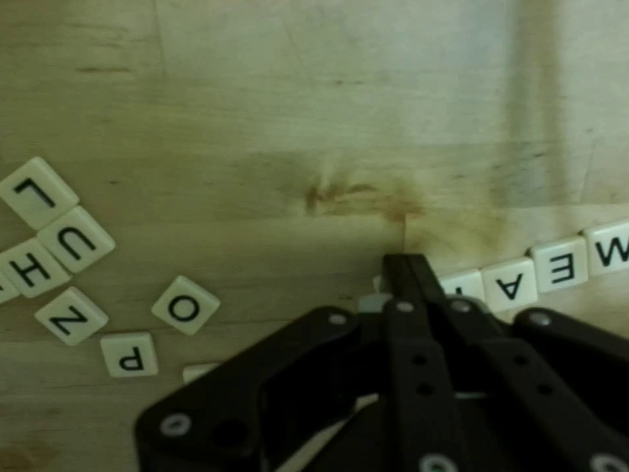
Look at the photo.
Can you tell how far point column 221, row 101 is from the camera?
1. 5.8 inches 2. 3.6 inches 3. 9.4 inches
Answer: 1.
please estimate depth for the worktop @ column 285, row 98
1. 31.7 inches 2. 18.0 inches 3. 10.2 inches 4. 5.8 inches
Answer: 4.
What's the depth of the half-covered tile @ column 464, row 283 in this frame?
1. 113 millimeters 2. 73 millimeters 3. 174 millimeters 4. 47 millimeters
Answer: 3.
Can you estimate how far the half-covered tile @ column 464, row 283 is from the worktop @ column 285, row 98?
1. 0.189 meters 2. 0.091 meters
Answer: 2.
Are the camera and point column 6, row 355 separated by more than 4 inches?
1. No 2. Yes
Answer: 2.
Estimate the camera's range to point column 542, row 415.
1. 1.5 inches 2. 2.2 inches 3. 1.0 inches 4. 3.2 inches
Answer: 4.
